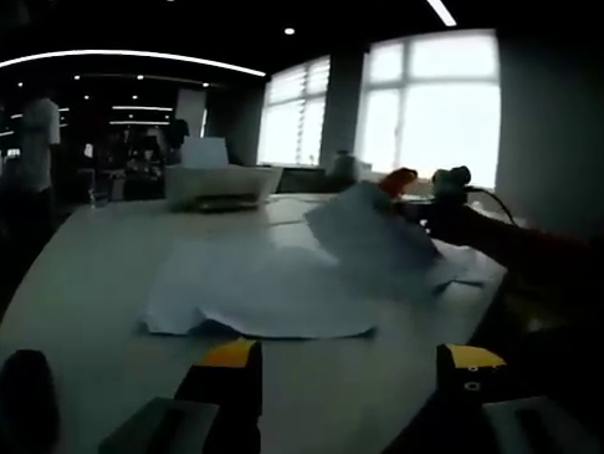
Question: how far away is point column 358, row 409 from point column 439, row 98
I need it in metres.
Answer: 2.83 m

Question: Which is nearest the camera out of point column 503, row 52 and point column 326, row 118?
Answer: point column 503, row 52

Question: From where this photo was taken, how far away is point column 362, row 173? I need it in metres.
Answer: 2.63 m

